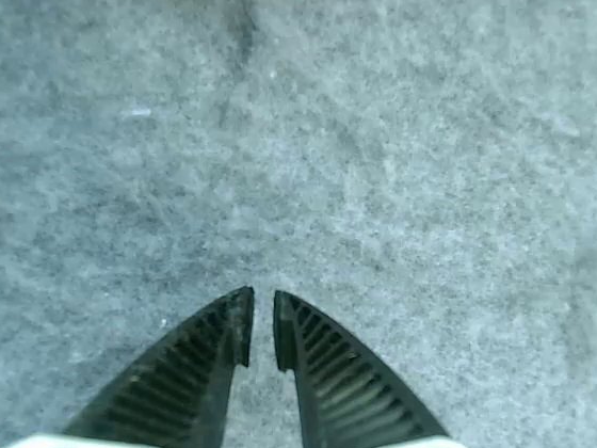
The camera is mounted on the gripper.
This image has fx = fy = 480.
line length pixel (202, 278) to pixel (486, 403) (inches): 3
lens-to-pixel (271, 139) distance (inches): 5
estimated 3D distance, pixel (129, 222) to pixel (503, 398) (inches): 5
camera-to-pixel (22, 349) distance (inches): 5
